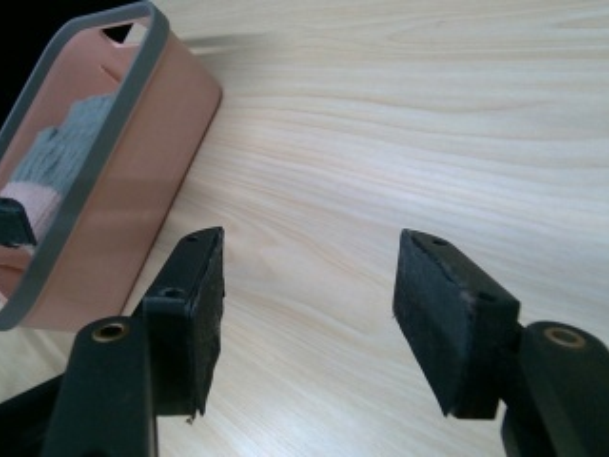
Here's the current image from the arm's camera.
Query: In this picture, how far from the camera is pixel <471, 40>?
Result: The camera is 0.257 meters from pixel <471, 40>.
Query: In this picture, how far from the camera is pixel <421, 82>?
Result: The camera is 0.264 meters from pixel <421, 82>.
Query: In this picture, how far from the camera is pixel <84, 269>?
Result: The camera is 0.290 meters from pixel <84, 269>.
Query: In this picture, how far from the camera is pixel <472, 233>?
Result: The camera is 0.216 meters from pixel <472, 233>.
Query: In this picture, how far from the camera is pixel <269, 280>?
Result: The camera is 0.268 meters from pixel <269, 280>.
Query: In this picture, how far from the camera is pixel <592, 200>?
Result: The camera is 0.195 meters from pixel <592, 200>.
